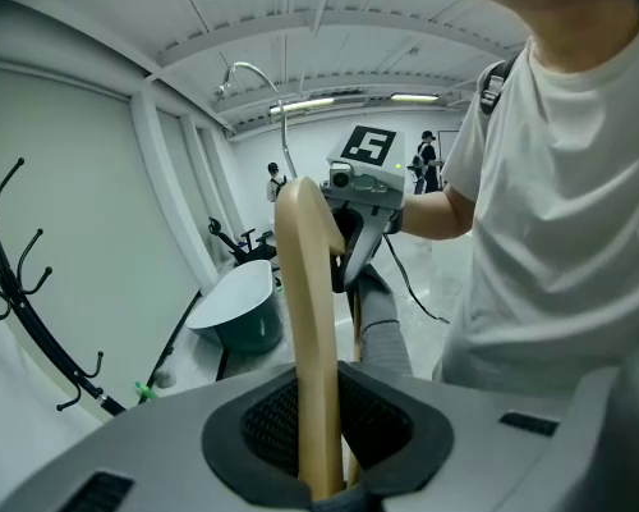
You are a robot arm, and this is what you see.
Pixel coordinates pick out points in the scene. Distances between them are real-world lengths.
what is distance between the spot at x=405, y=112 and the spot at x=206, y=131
I get 4.93 m.
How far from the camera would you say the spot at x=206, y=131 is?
Roughly 2.92 m from the viewpoint.
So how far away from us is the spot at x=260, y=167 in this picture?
Looks like 4.54 m.
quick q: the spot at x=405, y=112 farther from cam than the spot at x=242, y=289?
yes
